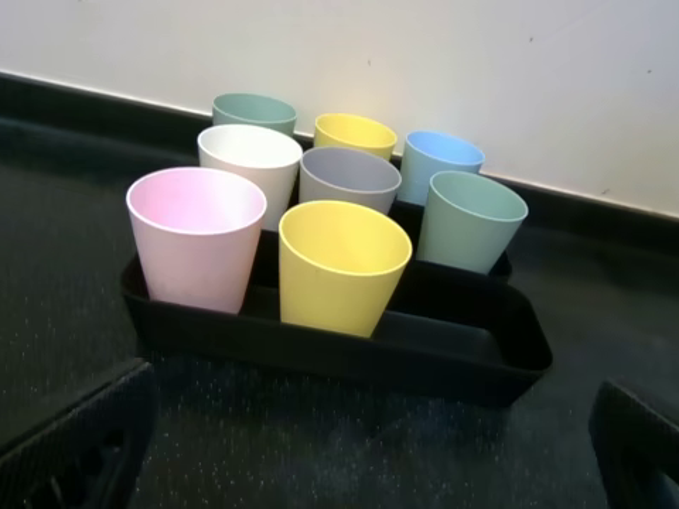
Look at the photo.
- estimated depth of the point at 324,444 (centimetres): 24.8
- which farther the point at 186,358 vs the point at 423,195: point at 423,195
- the point at 627,140 vs the point at 519,402 nearer: point at 519,402
